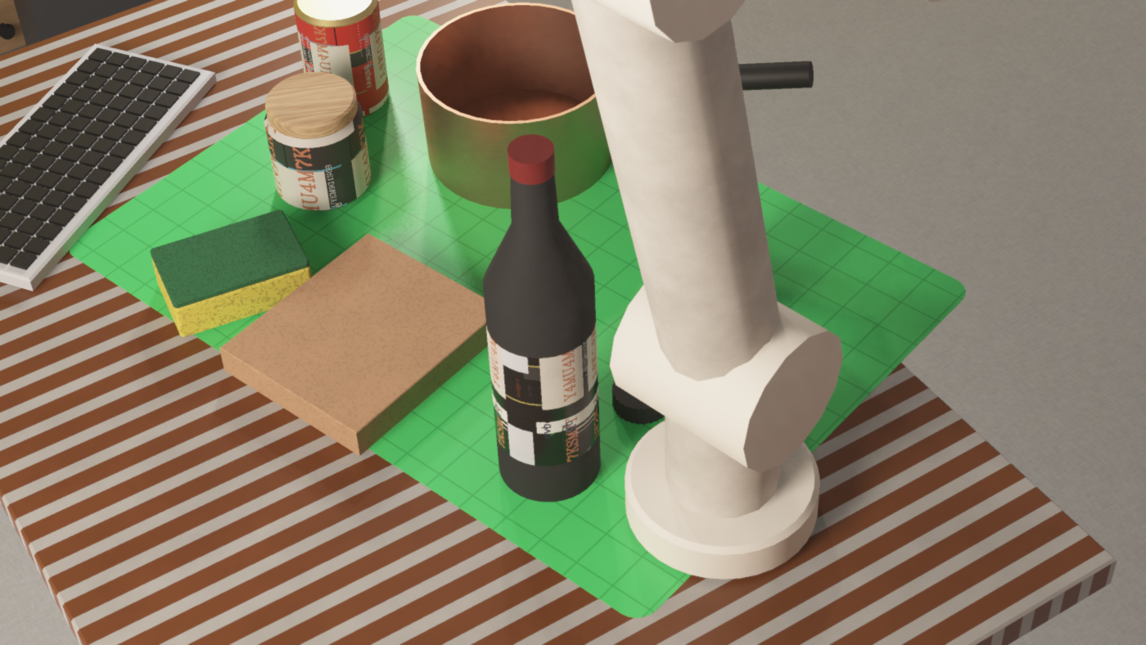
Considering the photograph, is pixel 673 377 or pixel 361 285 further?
pixel 361 285

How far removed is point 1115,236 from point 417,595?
5.974ft

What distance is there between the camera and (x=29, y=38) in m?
3.073

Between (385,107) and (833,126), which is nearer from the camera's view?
(385,107)

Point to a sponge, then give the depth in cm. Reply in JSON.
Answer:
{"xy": [230, 272], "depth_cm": 153.2}

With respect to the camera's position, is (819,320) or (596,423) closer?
(596,423)

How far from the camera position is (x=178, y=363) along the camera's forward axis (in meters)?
1.515

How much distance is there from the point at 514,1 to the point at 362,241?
1864 millimetres

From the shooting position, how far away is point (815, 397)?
4.205ft

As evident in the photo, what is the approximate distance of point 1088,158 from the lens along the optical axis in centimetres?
301.2

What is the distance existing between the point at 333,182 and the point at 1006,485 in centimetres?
60.9

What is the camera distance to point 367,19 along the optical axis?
1664 mm

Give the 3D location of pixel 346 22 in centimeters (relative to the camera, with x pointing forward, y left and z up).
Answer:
(165.3, 19.5, 25.9)

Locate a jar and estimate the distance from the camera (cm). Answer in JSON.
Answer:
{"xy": [317, 141], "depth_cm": 158.5}

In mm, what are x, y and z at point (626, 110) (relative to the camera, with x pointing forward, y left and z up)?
(1035, -29, 114)

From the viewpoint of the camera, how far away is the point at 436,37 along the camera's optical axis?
1.661 metres

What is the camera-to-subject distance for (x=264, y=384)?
57.99 inches

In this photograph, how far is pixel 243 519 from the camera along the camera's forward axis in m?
1.398

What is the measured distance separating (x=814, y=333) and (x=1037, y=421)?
1.470 metres
